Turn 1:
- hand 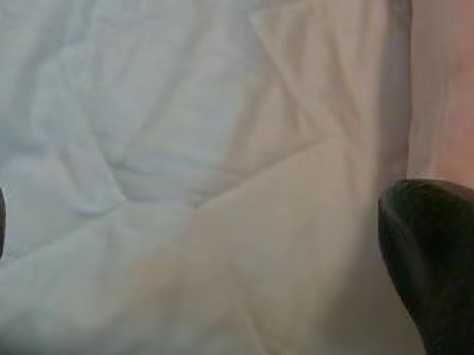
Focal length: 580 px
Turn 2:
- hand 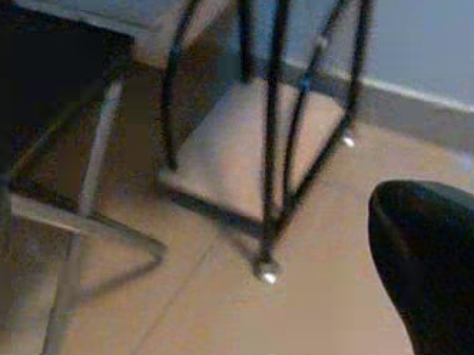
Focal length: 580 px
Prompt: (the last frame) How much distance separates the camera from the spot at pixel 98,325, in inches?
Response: around 35.5 in

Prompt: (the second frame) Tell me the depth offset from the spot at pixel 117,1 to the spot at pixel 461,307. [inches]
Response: around -31.0 in

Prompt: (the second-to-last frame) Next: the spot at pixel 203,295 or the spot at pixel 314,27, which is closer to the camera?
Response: the spot at pixel 203,295

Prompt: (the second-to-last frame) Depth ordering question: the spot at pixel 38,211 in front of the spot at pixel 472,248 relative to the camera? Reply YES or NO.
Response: NO

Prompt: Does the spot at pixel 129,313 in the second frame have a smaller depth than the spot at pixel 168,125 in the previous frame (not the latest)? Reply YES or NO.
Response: NO

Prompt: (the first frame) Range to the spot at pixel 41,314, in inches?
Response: around 10.5 in

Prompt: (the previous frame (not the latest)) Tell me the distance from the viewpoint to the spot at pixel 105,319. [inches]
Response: around 10.7 in

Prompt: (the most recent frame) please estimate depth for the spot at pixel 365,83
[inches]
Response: around 43.1 in

